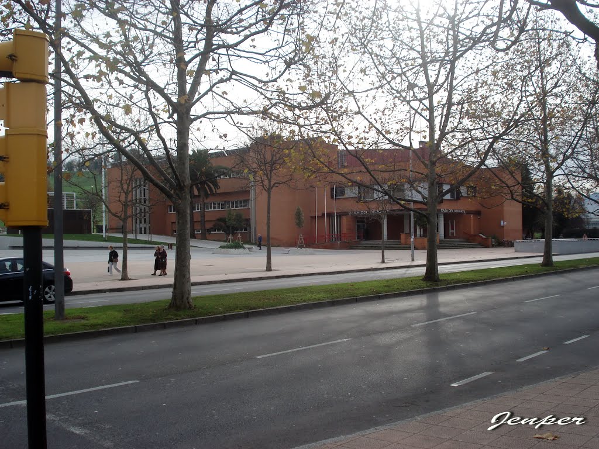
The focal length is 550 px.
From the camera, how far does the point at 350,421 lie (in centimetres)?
540

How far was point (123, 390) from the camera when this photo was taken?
6535mm

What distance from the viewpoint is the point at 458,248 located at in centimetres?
5550

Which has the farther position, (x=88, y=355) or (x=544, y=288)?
(x=544, y=288)

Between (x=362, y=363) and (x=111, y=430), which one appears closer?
(x=111, y=430)

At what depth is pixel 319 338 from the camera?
9789 mm

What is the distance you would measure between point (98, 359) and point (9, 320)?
4260 millimetres

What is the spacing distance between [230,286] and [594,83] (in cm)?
1435

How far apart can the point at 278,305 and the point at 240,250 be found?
34792 millimetres

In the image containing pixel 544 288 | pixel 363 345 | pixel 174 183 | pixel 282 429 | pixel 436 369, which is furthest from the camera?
pixel 544 288

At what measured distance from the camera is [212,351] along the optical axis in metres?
8.75

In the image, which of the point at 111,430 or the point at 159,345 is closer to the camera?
the point at 111,430

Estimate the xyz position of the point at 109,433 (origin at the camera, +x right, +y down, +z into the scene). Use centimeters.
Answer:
(-177, 194, 510)

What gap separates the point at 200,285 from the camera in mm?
22562

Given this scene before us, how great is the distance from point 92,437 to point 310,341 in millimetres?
5004

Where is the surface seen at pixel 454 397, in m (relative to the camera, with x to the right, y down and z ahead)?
(1.74, 1.95, 6.20)

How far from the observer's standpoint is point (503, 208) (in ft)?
197

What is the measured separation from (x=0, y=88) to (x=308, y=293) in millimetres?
13297

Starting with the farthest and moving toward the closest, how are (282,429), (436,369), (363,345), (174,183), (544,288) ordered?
(544,288) → (174,183) → (363,345) → (436,369) → (282,429)

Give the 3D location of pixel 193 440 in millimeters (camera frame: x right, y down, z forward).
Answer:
(-939, 1923, 4891)

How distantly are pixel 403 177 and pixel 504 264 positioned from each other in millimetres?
14071

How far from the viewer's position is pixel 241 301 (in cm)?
1408

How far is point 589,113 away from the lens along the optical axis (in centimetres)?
1811
